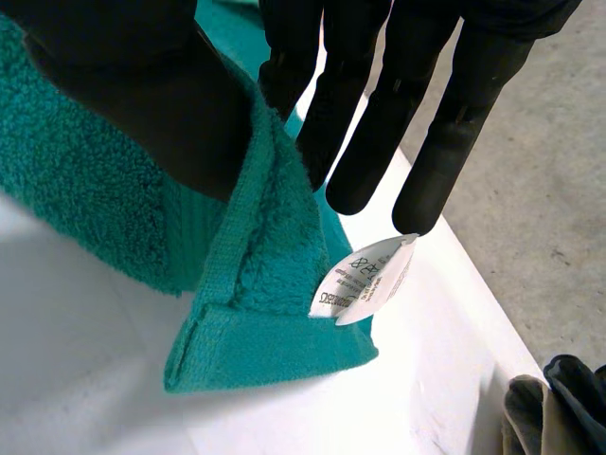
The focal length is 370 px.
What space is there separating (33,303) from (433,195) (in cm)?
14.2

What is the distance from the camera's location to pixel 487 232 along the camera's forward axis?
0.575 metres

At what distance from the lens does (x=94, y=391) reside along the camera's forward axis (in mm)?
128

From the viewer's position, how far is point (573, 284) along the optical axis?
52.7cm

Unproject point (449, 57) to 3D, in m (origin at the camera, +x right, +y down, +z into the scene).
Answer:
(0.226, -0.252, 0.559)

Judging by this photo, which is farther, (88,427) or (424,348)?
(424,348)

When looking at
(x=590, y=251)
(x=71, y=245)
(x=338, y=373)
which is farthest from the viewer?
(x=590, y=251)

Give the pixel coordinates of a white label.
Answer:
(364, 280)

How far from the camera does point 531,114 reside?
51.9cm

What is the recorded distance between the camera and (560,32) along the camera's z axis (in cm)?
48.7

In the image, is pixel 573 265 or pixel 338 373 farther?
pixel 573 265

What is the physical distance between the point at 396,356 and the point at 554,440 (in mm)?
107

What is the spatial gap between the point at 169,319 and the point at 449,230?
0.515 metres

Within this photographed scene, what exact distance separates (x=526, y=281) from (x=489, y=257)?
62mm

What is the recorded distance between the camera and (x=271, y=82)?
13.0cm

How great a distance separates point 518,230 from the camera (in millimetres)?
552

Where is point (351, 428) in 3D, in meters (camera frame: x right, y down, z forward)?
(0.029, 0.114, 0.207)

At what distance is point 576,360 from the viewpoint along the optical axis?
315 mm
